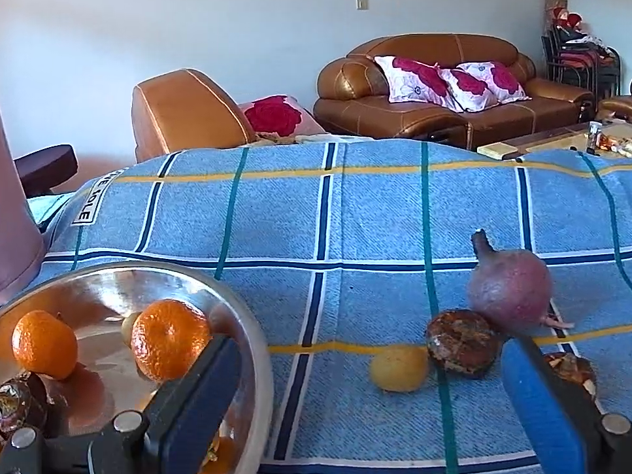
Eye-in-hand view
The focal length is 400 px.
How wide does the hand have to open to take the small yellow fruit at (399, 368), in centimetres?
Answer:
3 cm
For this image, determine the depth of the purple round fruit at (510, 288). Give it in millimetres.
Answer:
208 mm
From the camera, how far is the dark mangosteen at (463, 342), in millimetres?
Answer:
196 mm
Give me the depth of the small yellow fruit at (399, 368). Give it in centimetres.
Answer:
19 cm
